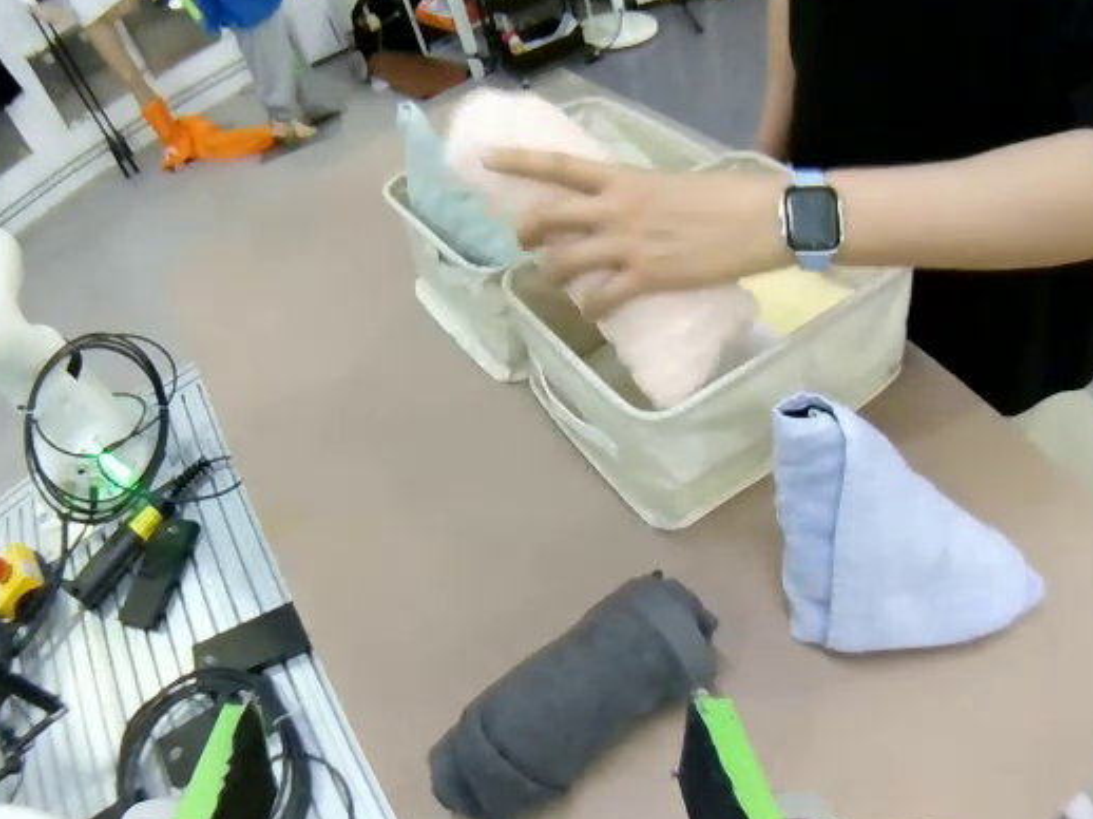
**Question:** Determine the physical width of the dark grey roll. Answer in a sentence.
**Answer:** Measured across, the dark grey roll comes to 3.2in.

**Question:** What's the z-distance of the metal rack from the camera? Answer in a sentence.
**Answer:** Seen from the camera, the metal rack lies at a depth of 34.8in.

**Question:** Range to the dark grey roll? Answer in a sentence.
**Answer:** The dark grey roll sits 18.0in from the camera.

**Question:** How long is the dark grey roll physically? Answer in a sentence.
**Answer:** The span of the dark grey roll along its longest direction is 8.5in.

